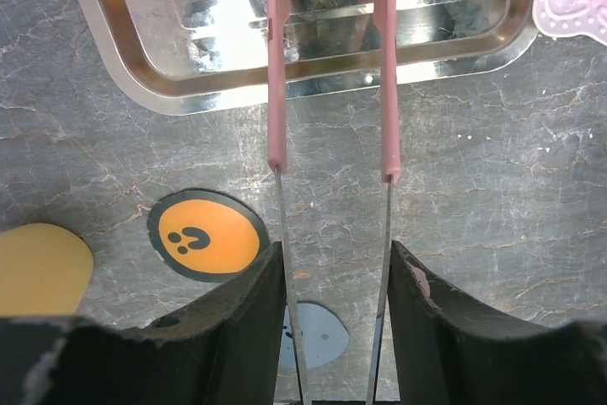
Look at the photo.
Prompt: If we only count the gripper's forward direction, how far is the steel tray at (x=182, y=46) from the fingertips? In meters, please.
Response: 0.129 m.

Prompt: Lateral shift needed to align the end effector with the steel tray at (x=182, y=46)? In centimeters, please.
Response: Left: 9.2 cm.

